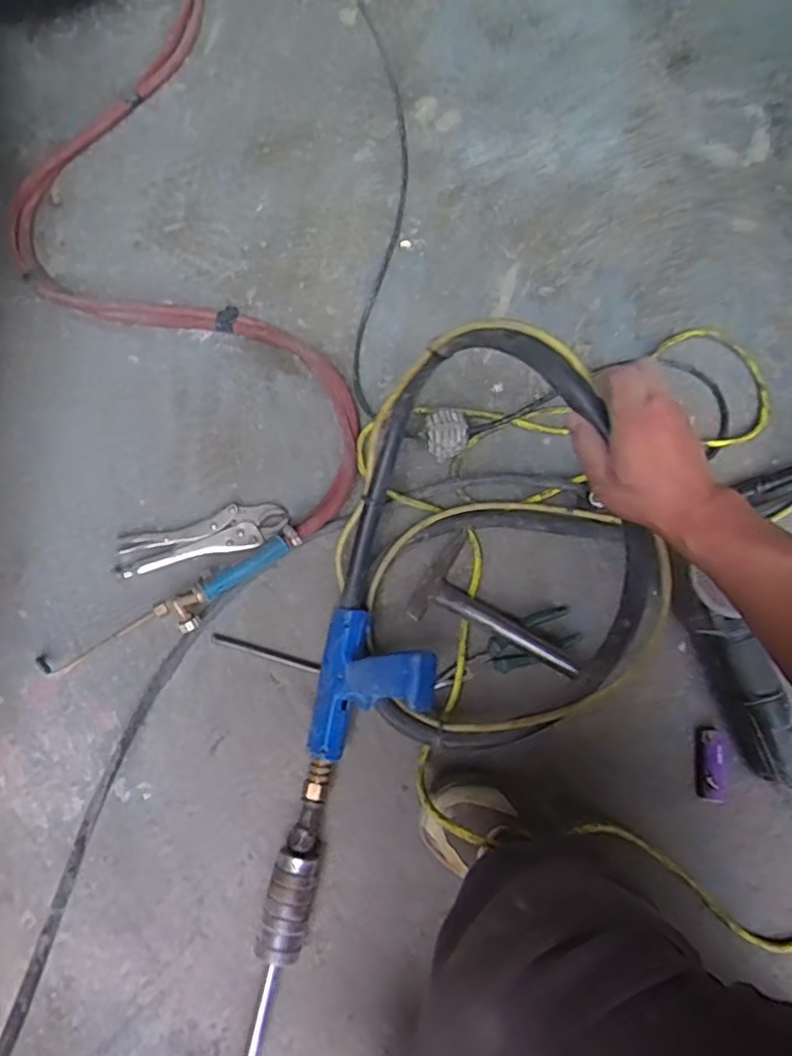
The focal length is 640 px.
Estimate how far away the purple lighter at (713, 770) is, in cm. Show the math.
Opposite edges: (712, 728), (716, 802)
Real span parallel to the image plane ≈ 8.7 cm
Span in pixels = √((716 − 712)² + (802 − 728)²) = 74 px
Distance = focal length × real span / span in pixels = 640 × 8.7 / 74 = 75.2 cm
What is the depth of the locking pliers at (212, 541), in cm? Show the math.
Opposite edges: (116, 555), (289, 516)
Real span parallel to the image plane ≈ 22.2 cm
Span in pixels = √((289 − 116)² + (555 − 516)²) = 177 px
Distance = focal length × real span / span in pixels = 640 × 22.2 / 177 = 80.3 cm
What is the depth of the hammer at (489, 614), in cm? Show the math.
Opposite edges: (453, 535), (576, 678)
Real span parallel to the image plane ≈ 22.2 cm
Span in pixels = √((576 − 453)² + (678 − 535)²) = 189 px
Distance = focal length × real span / span in pixels = 640 × 22.2 / 189 = 75.2 cm
